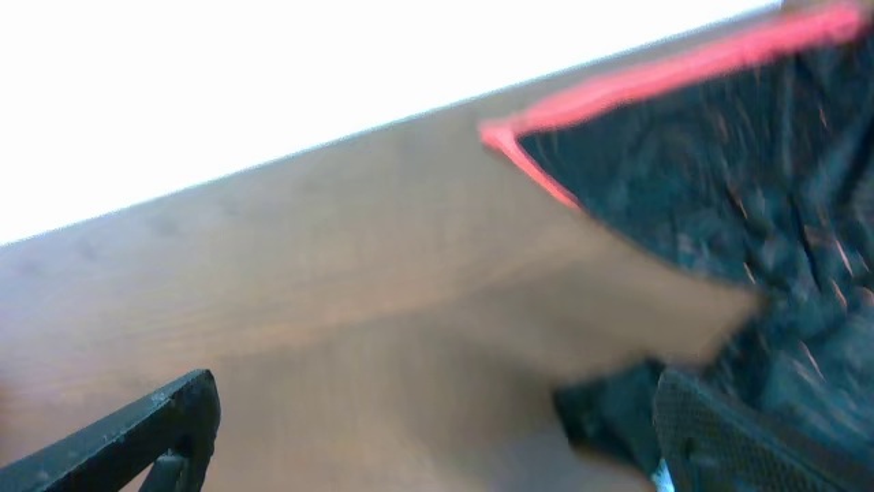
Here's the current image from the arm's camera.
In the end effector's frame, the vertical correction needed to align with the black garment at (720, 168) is 3 cm down.
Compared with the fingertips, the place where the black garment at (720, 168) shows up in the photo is higher.
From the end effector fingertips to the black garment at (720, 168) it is 41 cm.
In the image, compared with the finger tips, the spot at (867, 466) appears lower.
